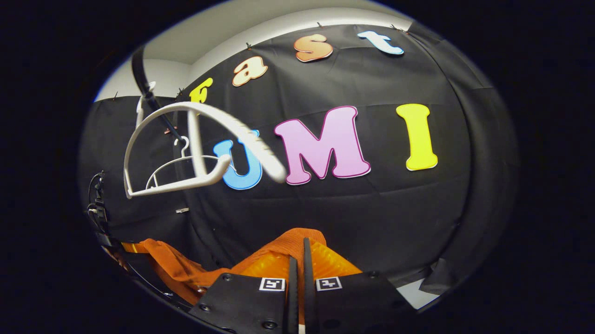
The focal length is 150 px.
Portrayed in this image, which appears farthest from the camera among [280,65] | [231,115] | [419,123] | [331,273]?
[231,115]

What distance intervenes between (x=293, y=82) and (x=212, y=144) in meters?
0.559

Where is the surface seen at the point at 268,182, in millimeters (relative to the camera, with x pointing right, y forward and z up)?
(-131, 630, -58)

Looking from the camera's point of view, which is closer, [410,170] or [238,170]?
[410,170]

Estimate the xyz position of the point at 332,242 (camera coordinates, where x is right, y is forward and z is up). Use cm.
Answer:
(14.5, 56.2, -35.5)

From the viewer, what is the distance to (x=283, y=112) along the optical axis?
1.857ft

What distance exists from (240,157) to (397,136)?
681 mm

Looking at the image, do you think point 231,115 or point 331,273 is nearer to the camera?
point 331,273

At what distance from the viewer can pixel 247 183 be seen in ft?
2.225

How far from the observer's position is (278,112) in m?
0.574

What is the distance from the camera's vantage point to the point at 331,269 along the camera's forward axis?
78mm

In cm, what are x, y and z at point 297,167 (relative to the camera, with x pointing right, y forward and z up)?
(-0.4, 57.8, 1.6)

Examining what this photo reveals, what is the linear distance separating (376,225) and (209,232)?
1.052 m

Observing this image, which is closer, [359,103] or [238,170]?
[359,103]

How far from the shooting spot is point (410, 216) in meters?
0.444

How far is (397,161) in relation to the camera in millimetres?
444

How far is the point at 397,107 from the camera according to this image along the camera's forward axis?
41.1 cm

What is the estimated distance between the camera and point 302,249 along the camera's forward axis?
0.112 m

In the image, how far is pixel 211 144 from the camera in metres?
0.715

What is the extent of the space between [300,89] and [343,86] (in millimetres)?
180

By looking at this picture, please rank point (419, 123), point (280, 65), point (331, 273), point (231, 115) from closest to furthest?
point (331, 273), point (419, 123), point (280, 65), point (231, 115)

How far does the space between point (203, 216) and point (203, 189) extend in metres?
0.239

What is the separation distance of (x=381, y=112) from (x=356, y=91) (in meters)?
0.133
